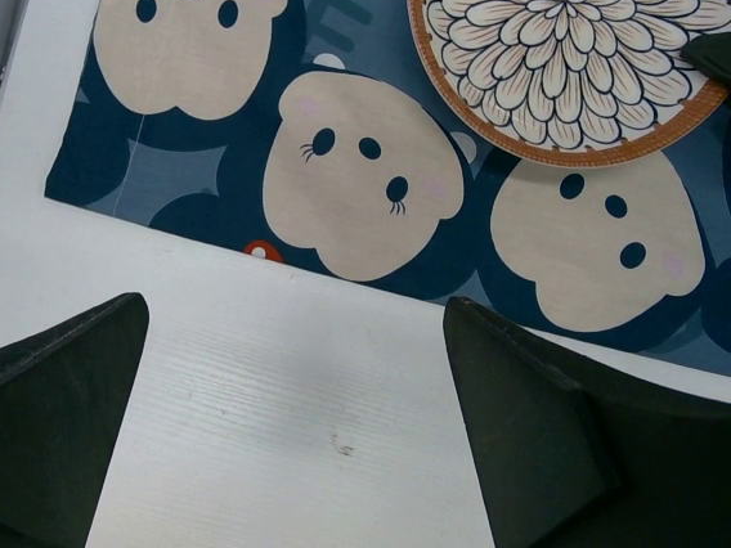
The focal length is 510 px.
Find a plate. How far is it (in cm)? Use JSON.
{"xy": [552, 34], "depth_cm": 31.5}
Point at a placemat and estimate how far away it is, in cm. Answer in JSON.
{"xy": [260, 116], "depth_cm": 33.4}
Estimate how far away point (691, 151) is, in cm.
32.7
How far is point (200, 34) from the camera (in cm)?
33.6
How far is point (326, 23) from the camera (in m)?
0.335
